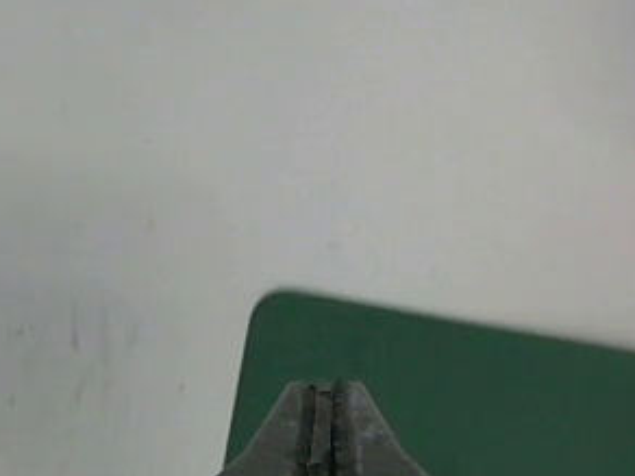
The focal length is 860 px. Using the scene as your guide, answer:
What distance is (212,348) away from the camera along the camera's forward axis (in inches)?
12.05

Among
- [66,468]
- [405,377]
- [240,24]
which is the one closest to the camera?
[66,468]

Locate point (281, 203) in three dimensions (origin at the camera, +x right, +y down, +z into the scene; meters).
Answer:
(-0.013, -0.013, 0.323)

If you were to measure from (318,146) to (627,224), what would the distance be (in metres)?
0.130

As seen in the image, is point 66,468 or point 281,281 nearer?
point 66,468

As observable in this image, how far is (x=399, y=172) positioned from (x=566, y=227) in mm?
71

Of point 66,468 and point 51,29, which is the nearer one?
point 66,468

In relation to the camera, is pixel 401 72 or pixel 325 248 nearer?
pixel 325 248

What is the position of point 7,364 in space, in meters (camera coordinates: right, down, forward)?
(-0.107, 0.044, 0.294)

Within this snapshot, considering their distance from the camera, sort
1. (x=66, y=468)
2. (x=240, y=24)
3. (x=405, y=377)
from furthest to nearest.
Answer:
(x=240, y=24) → (x=405, y=377) → (x=66, y=468)

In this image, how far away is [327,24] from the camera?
34.2 centimetres

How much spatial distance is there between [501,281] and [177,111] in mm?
139

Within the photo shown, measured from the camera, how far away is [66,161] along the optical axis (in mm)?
313

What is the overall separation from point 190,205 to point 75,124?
0.168ft

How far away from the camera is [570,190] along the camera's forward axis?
344 mm

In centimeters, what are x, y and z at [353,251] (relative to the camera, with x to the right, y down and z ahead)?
(1.4, 0.5, 32.3)

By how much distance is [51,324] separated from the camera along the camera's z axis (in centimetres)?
29.9

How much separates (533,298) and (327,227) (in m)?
0.086

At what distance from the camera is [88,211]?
0.310m

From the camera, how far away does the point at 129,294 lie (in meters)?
0.306

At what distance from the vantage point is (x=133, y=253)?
309 millimetres

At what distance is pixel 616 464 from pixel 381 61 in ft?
0.595

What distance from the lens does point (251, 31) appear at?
336 millimetres
